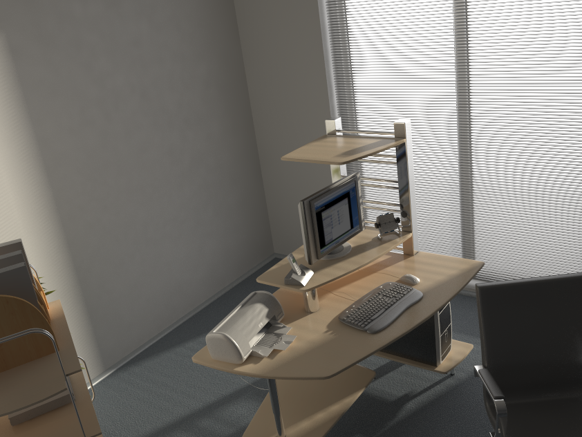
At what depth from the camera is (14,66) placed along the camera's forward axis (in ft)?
11.6

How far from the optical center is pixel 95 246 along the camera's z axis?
162 inches

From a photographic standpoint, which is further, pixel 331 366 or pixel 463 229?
pixel 463 229

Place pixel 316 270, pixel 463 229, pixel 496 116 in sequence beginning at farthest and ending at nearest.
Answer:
pixel 463 229
pixel 496 116
pixel 316 270

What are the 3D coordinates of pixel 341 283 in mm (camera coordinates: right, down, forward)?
(290, 373, 3535)

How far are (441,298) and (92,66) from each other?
8.46ft

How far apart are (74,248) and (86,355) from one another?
0.74 m

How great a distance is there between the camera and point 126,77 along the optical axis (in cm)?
414

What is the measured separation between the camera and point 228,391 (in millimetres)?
3941

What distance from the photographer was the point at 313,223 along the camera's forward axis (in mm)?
3289

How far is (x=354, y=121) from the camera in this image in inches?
190

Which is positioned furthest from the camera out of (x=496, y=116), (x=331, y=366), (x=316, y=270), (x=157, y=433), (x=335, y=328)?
(x=496, y=116)

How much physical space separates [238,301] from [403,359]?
1.69 meters

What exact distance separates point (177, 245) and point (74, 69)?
1.51 metres

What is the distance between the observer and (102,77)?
13.1ft

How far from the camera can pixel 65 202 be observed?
12.8 ft

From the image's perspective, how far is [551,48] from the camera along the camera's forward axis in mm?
3662

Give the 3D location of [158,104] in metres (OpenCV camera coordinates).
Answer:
(-0.94, -0.81, 4.39)

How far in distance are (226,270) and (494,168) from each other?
7.66 ft

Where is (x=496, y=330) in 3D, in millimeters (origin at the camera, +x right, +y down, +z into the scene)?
(905, 494, 2677)

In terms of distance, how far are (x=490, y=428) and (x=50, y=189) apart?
2922 mm

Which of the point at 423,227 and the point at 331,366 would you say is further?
the point at 423,227

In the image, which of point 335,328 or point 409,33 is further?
point 409,33
